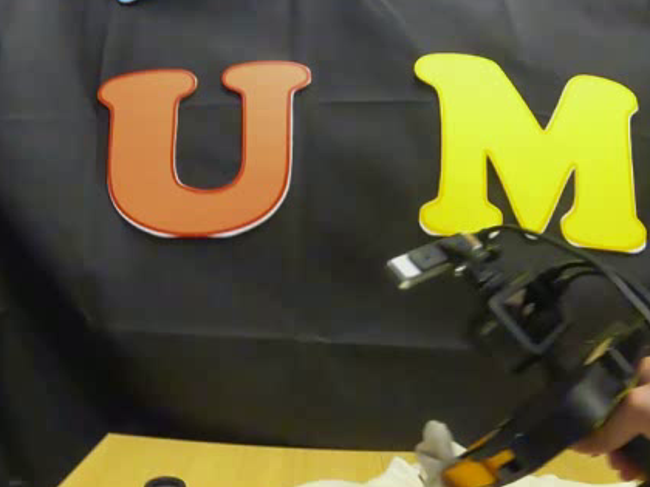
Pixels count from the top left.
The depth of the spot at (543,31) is 0.627 m.
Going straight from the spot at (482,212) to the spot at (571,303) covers 0.190 m.
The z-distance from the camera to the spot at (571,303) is 0.627 m.
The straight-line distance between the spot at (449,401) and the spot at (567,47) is 0.621 m.
